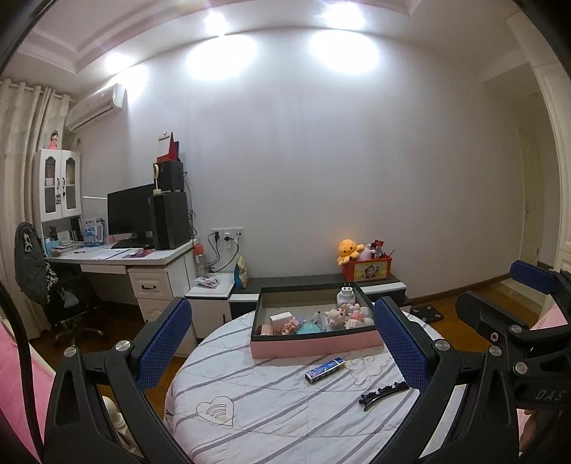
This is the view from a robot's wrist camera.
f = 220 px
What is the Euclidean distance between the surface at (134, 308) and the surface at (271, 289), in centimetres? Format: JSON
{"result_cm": 194.5}
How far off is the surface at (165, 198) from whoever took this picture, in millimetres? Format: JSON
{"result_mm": 1200}
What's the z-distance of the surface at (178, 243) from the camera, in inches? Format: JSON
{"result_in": 52.4}
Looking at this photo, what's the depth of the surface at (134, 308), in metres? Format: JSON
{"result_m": 1.759}
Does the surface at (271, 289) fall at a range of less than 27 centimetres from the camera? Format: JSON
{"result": false}
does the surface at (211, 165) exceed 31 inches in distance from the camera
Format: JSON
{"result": true}
